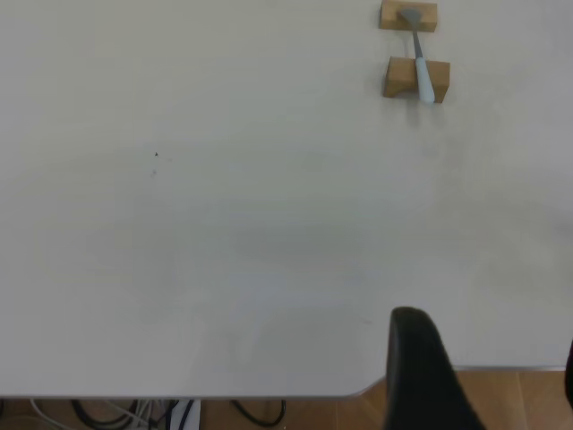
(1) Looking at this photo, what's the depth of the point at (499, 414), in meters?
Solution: It's about 1.207 m away.
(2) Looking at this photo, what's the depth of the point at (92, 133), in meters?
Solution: It's about 0.561 m away.
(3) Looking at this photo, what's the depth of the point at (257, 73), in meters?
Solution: It's about 0.591 m away.
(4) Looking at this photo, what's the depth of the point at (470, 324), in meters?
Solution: It's about 0.474 m away.
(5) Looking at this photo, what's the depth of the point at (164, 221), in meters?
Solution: It's about 0.519 m away.
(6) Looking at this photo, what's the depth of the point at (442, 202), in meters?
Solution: It's about 0.523 m away.
